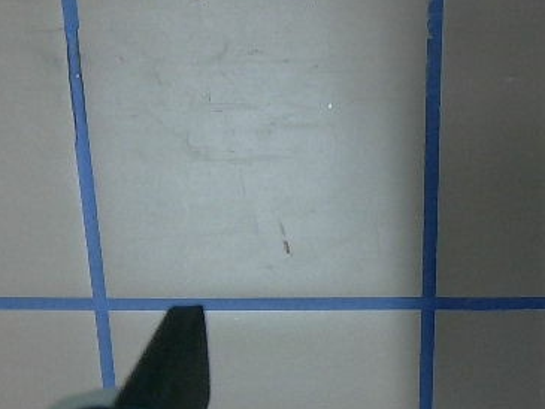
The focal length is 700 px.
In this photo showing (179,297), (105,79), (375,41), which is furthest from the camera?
(179,297)

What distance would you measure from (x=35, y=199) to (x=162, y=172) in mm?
93

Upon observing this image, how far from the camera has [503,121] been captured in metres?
0.454

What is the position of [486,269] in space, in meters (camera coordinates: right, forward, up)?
(0.152, 0.491, -0.047)

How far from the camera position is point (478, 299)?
49.9 centimetres

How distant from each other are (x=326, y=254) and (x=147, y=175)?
0.449 ft

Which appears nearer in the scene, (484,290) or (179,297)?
(484,290)

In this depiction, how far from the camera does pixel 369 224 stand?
492 millimetres

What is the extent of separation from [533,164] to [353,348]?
0.621ft

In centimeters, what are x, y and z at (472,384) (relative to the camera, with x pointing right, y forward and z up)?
(15.0, 52.3, -13.6)

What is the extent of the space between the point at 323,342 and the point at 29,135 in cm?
25.4

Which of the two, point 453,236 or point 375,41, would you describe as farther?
point 453,236

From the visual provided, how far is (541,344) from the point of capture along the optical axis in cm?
50.4

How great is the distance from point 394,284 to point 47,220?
252 millimetres

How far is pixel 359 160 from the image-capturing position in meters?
0.477

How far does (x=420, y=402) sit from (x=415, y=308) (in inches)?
3.11

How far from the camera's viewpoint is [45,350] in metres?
0.560

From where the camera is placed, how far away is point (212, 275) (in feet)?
1.709

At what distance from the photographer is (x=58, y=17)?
47.2 centimetres

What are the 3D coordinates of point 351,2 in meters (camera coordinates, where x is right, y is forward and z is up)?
(0.051, 0.442, 0.131)

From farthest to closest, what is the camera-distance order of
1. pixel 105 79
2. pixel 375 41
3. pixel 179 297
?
1. pixel 179 297
2. pixel 105 79
3. pixel 375 41

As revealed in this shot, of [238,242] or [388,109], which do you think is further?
[238,242]

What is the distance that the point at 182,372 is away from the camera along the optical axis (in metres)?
0.132
